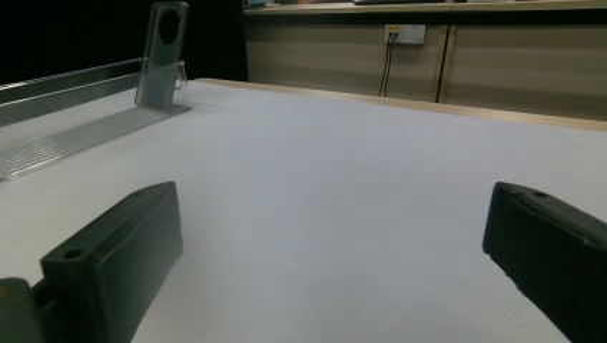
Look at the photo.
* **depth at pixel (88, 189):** 29.8 cm
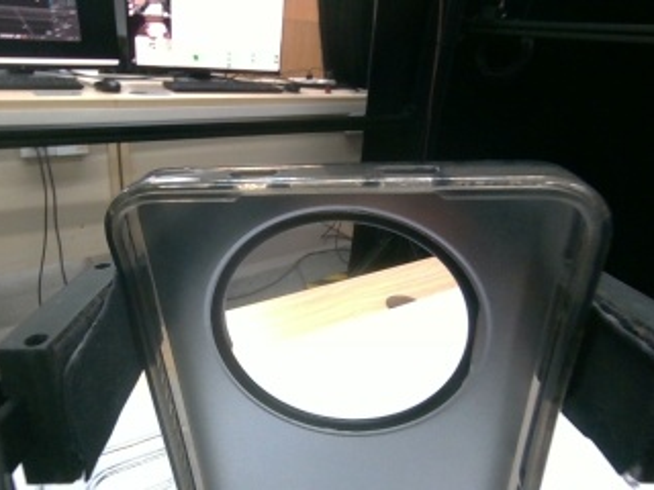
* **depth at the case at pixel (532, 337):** 8.0 cm
